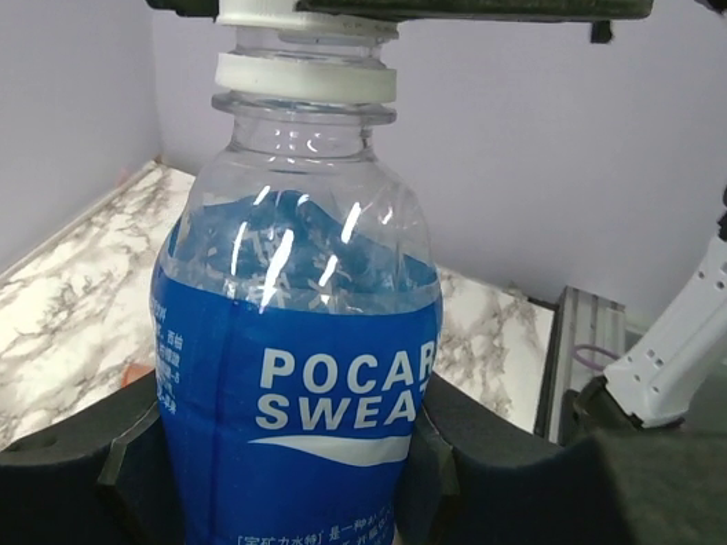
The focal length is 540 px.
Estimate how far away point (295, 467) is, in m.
0.09
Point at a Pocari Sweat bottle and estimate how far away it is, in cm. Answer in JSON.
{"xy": [296, 302], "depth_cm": 8.0}
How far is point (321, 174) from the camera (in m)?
0.09
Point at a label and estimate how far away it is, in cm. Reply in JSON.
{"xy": [289, 408], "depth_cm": 8.2}
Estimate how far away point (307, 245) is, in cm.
8.3
